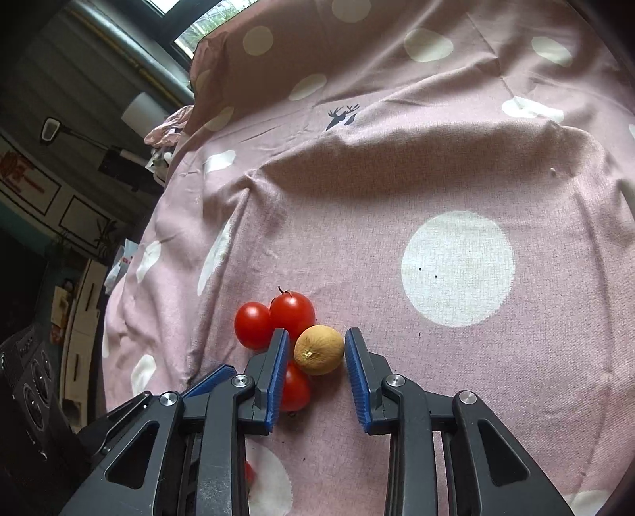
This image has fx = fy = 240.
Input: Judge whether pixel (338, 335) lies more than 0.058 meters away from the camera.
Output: Yes
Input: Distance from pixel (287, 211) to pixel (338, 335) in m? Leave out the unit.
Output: 0.111
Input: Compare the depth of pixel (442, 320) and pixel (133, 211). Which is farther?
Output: pixel (133, 211)
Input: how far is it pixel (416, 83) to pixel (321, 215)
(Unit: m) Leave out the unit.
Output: 0.164
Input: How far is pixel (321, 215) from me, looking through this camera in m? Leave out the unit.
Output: 0.178
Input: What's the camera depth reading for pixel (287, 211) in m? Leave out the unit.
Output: 0.191
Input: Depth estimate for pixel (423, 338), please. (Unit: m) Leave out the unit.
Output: 0.113
